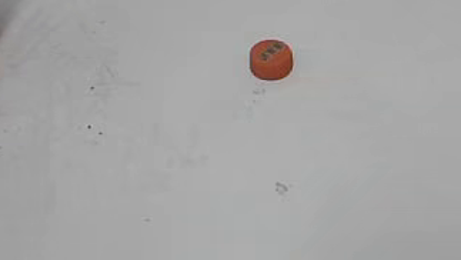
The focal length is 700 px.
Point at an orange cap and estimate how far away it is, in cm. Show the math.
Location: (270, 55)
Opposite edges: (250, 60), (293, 60)
Span in pixels = 293 − 250 = 43 px
Actual span ≈ 2.9 cm
Distance = focal length × actual span / span in pixels = 700 × 2.9 / 43 = 47.2 cm
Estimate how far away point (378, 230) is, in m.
0.400
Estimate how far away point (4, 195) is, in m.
0.411
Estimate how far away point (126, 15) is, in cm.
51.0
